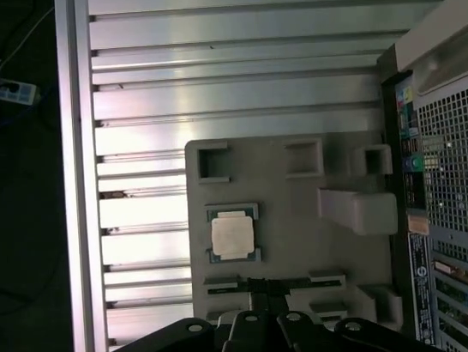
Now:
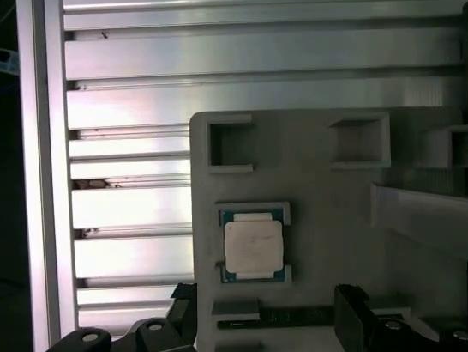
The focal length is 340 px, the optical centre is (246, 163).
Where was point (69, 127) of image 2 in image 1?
[97, 154]
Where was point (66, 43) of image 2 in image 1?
[94, 93]
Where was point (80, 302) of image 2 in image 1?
[106, 283]
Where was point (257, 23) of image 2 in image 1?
[231, 75]
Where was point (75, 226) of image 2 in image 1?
[101, 226]
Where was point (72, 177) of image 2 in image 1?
[99, 190]
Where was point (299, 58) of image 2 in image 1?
[262, 99]
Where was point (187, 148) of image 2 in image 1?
[183, 167]
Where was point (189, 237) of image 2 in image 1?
[186, 231]
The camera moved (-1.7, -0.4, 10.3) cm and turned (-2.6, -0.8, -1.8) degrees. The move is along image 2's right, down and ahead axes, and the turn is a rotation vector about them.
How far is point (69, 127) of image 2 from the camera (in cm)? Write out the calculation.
Same point in image 1: (97, 154)
Lens distortion: small
With the camera's turn undone = (97, 154) rotated by (2.6, 0.8, 1.8) degrees = (103, 134)
Shift in x = 103 − 69 = 34 px
Pixels from centre = 103 − 246 = -143 px
Depth = (focal length × move right − pixels from centre × move ahead) ÷ shift = (340 × (-1.7) − (-143) × 10.3) ÷ 34 = (-578 − (-1472.9)) ÷ 34 = 894.9 ÷ 34 = 26.3 cm
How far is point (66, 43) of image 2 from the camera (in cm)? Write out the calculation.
Same point in image 1: (94, 93)
Lens distortion: small
With the camera's turn undone = (94, 93) rotated by (2.6, 0.8, 1.8) degrees = (101, 73)
Shift in x = 101 − 66 = 35 px
Pixels from centre = 101 − 246 = -145 px
Depth = (focal length × move right − pixels from centre × move ahead) ÷ shift = (340 × (-1.7) − (-145) × 10.3) ÷ 35 = (-578 − (-1493.5)) ÷ 35 = 915.5 ÷ 35 = 26.2 cm
